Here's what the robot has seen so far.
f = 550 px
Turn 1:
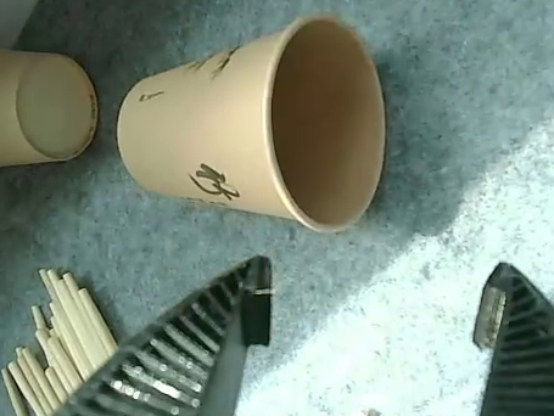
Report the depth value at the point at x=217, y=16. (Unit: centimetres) Approximately 25.7 cm.
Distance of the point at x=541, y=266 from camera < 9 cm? no
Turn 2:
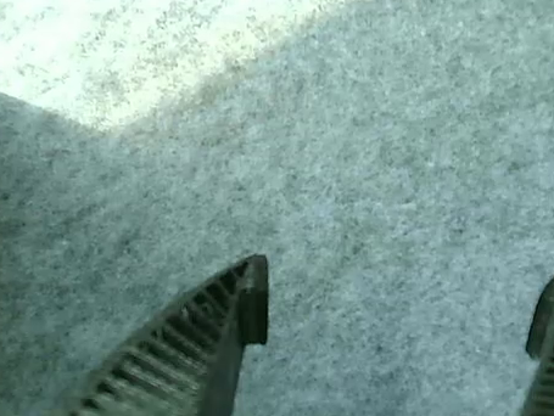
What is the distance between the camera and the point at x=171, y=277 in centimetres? The camera is 15.9 cm from the point at x=171, y=277.
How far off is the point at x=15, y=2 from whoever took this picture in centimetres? About 19.6 cm.
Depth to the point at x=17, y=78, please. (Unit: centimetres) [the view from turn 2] Close to 18.7 cm.
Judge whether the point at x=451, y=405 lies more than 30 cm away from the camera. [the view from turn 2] no
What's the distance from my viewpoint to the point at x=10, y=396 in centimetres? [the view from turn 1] Estimated at 34.1 cm.
